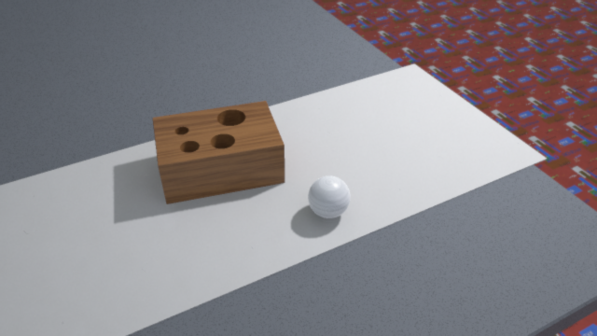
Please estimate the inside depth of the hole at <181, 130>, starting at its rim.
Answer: Approx. 0.9 cm
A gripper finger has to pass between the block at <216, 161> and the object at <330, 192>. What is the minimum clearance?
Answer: Approx. 4.0 cm
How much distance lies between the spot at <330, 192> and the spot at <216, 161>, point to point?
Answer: Approx. 11.2 cm
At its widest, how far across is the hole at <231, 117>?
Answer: Approx. 2.9 cm
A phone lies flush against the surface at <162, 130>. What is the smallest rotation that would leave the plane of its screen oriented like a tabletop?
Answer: Approx. 0 deg
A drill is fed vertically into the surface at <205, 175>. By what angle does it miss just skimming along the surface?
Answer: Approx. 0 deg
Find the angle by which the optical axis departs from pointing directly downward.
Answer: Approx. 49 deg
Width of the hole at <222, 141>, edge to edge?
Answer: Approx. 2.4 cm
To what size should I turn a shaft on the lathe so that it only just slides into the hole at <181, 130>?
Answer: Approx. 1.4 cm
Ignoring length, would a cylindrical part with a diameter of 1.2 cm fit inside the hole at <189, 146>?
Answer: Yes
